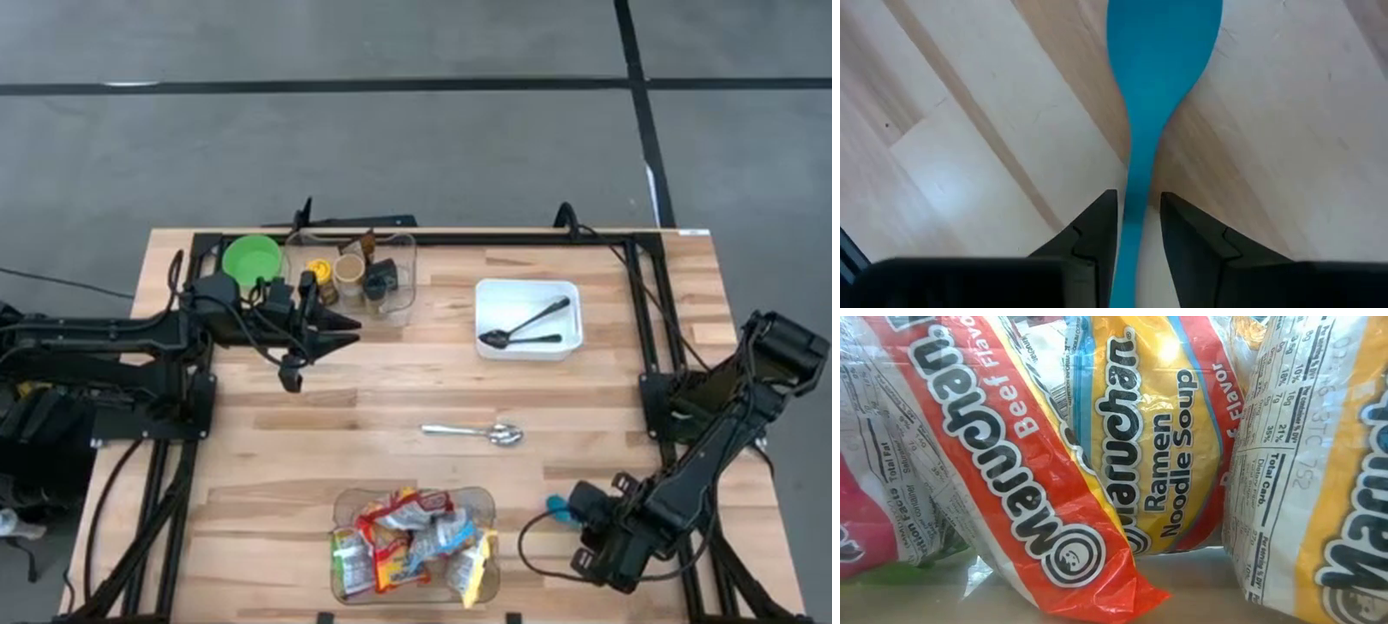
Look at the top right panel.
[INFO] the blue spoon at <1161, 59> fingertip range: 0.054 m
